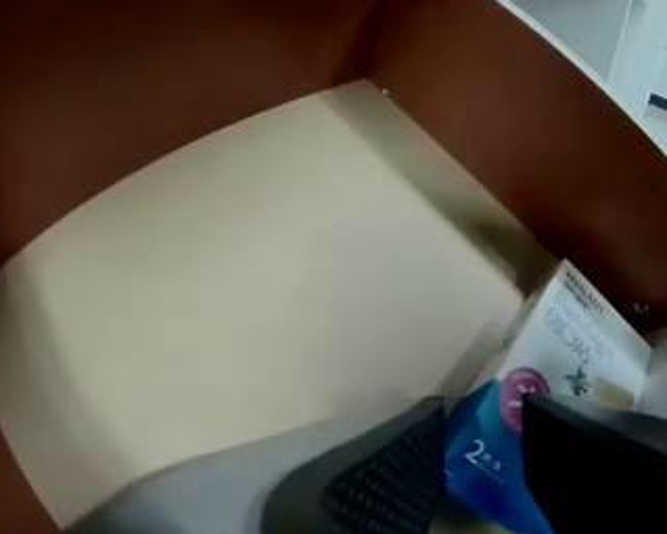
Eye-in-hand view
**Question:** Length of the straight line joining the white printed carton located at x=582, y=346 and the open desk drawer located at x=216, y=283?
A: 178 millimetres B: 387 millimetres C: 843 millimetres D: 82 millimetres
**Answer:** A: 178 millimetres

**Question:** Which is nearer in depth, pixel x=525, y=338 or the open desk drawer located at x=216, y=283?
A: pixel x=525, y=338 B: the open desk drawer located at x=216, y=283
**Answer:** A: pixel x=525, y=338

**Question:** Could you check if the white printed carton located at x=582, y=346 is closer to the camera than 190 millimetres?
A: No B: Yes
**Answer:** B: Yes

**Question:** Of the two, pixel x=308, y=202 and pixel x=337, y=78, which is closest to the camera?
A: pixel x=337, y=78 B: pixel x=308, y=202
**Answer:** B: pixel x=308, y=202

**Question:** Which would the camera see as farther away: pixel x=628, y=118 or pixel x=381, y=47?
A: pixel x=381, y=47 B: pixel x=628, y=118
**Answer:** A: pixel x=381, y=47

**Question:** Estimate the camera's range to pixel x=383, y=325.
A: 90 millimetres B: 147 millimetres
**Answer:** B: 147 millimetres

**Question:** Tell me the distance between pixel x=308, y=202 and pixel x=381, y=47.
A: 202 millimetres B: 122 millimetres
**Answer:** B: 122 millimetres

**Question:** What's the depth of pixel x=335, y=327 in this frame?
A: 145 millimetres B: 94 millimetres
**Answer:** A: 145 millimetres

